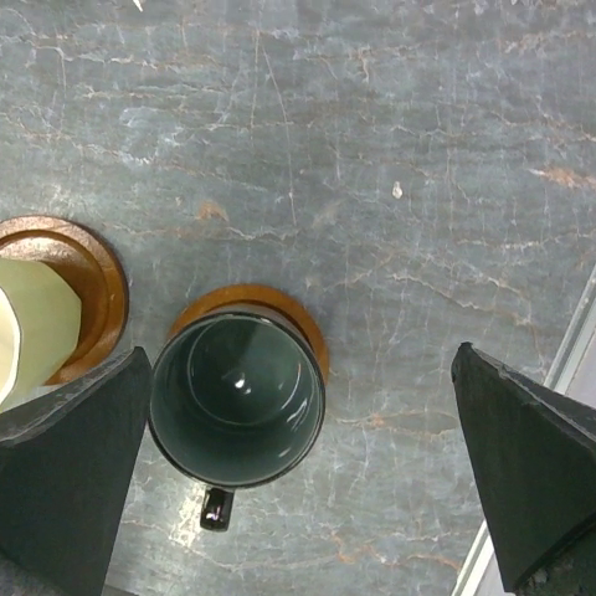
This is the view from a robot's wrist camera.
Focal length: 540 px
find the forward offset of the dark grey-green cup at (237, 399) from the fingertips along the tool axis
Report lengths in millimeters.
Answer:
Roughly 91 mm.
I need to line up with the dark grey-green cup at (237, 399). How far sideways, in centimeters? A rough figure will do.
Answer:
4 cm left.
